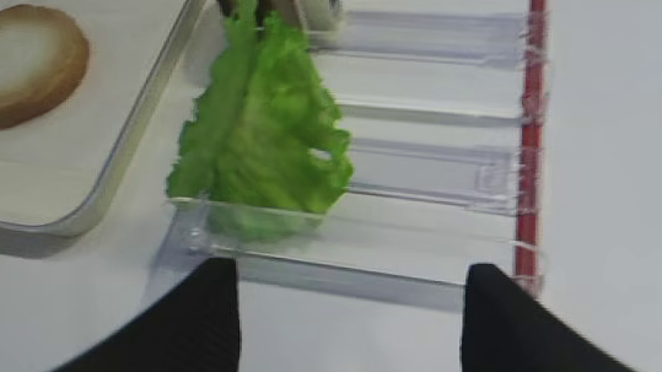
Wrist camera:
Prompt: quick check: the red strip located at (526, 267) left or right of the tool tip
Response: right

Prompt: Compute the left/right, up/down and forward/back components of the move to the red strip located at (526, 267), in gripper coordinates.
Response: 8.2 cm to the right / 8.3 cm down / 14.7 cm forward

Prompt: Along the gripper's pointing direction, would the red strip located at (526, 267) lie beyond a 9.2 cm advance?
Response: yes

